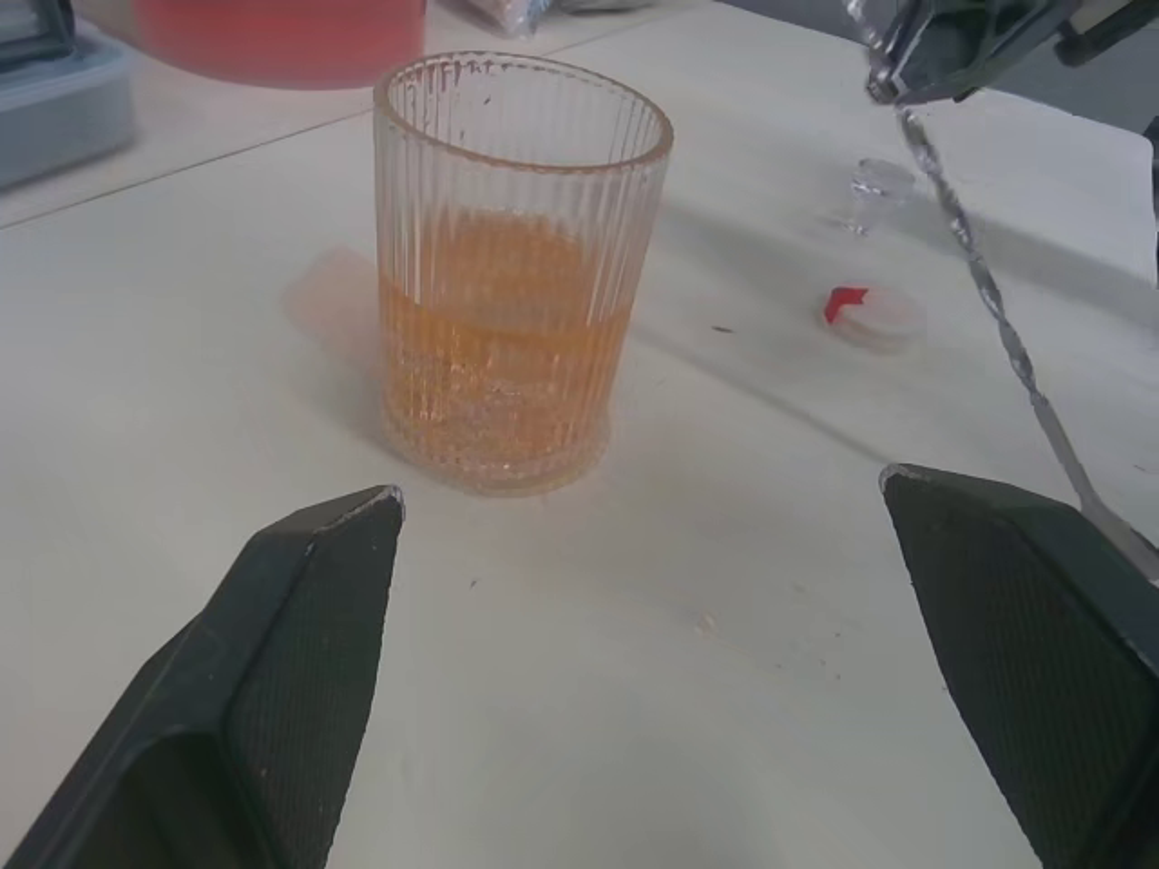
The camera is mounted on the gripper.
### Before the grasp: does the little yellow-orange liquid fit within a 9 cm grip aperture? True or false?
True.

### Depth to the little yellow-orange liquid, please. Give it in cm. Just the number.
17.0

